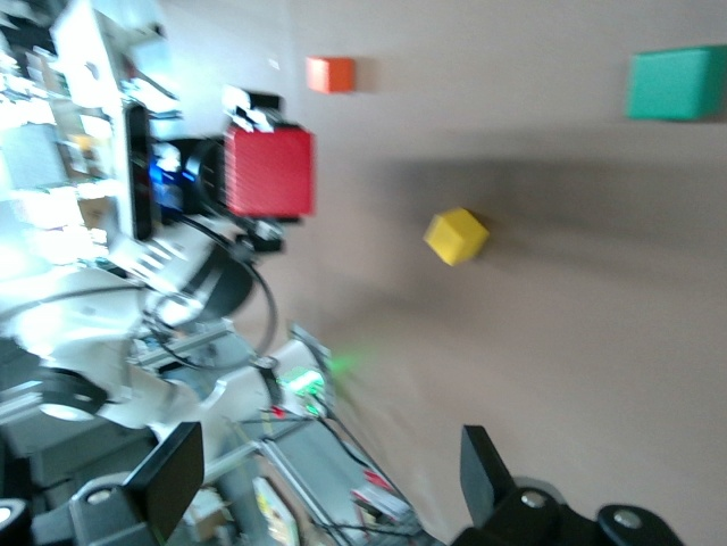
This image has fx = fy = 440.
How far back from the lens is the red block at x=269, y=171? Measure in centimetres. 26.4cm.
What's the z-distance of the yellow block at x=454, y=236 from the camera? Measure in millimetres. 563mm.
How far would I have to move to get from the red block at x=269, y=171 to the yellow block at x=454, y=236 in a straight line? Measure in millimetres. 345mm.
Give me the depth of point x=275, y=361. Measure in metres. 1.101m.
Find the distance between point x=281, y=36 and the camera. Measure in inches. 32.9in.
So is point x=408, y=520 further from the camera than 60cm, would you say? Yep.
